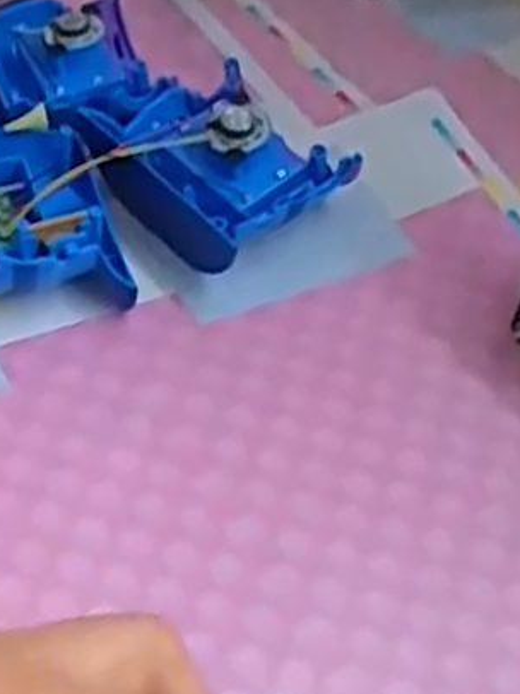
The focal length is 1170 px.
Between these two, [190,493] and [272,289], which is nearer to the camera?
[190,493]

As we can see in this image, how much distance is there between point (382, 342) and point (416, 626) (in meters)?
0.129

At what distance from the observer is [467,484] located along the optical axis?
0.436 m

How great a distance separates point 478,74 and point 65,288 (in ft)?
0.881

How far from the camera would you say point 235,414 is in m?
0.437

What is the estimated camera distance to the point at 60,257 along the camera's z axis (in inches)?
17.29

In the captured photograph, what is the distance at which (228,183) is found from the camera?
0.483m

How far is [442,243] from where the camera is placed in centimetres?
52.2

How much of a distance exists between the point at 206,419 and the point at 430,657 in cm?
11.8

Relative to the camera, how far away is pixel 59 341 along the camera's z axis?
0.453m

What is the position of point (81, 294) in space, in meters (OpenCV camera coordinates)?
(-0.070, -0.020, 0.458)

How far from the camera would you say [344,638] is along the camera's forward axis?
38.3 cm

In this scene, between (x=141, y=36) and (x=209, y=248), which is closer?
(x=209, y=248)

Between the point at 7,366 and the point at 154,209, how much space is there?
88 millimetres

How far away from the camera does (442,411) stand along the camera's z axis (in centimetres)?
46.0

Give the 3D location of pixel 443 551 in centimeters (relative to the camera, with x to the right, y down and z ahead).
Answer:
(6.4, 7.2, 41.4)

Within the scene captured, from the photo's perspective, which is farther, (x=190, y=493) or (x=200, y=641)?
(x=190, y=493)

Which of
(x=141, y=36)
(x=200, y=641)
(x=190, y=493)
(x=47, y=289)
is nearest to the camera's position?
(x=200, y=641)

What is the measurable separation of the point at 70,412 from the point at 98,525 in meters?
0.052

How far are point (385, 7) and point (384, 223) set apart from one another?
173mm

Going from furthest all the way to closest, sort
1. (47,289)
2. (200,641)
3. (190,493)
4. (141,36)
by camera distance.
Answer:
1. (141,36)
2. (47,289)
3. (190,493)
4. (200,641)

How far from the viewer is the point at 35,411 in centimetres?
42.6

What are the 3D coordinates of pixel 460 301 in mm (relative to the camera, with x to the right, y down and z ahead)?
(83, -18, 501)
